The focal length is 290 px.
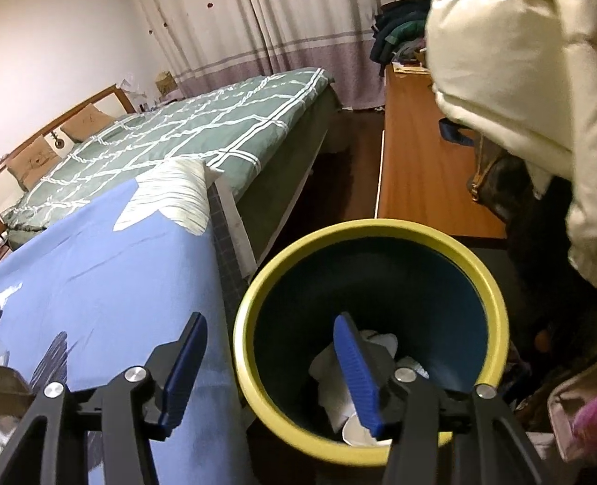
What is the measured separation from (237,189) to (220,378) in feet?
2.18

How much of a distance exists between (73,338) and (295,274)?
0.770 feet

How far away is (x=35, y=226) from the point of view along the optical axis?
3.476 feet

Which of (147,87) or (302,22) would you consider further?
(147,87)

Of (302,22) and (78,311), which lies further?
(302,22)

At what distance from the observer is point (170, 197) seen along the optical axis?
0.33 metres

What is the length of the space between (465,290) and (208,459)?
0.830 ft

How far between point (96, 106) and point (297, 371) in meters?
3.02

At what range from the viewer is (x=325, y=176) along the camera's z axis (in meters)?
1.88

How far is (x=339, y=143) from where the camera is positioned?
2161 millimetres

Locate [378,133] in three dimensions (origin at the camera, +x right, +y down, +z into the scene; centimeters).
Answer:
(66.3, -88.7, 217.7)

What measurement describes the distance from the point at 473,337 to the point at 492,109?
19.2 centimetres

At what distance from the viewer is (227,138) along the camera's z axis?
98.0 centimetres

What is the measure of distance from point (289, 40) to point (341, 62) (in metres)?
0.53

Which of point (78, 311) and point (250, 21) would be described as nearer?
point (78, 311)

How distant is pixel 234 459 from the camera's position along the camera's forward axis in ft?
0.44

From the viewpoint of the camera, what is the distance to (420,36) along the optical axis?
55.91 inches

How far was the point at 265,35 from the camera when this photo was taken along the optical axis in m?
2.24

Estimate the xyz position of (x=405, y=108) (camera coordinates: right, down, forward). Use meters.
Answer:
(0.379, -0.462, 0.876)

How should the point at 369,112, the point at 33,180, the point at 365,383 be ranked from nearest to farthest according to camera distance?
the point at 365,383, the point at 33,180, the point at 369,112

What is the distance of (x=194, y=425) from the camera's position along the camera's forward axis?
0.452 feet

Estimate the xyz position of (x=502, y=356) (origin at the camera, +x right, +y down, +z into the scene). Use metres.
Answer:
(0.154, 0.082, 0.162)

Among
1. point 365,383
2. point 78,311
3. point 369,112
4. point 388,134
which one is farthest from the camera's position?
point 369,112
